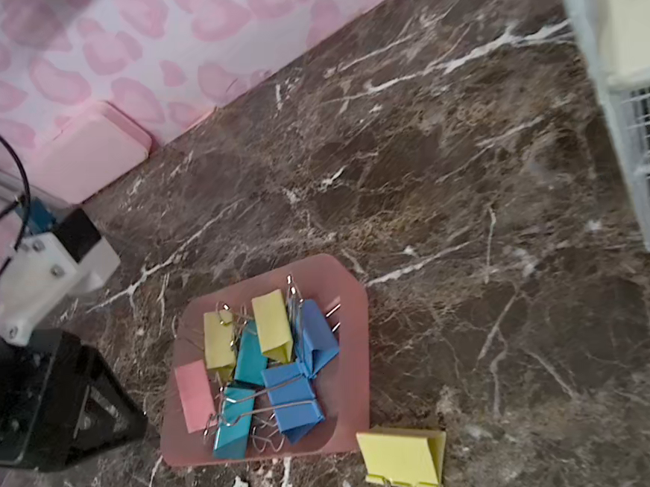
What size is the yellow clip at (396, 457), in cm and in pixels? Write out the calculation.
Physical span ≈ 5.2 cm
Edges: (362, 455), (443, 462)
Apparent span = √((443 − 362)² + (462 − 455)²) = 81 px
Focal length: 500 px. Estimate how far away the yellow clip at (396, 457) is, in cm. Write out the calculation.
Depth = focal length × physical span ÷ apparent span = 500 × 5.2 ÷ 81 = 32.1 cm
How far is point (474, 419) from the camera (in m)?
0.300
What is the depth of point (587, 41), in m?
0.146
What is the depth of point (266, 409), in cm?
39.1
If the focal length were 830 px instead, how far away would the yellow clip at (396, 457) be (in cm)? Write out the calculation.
Depth = focal length × physical span ÷ apparent span = 830 × 5.2 ÷ 81 = 53.3 cm
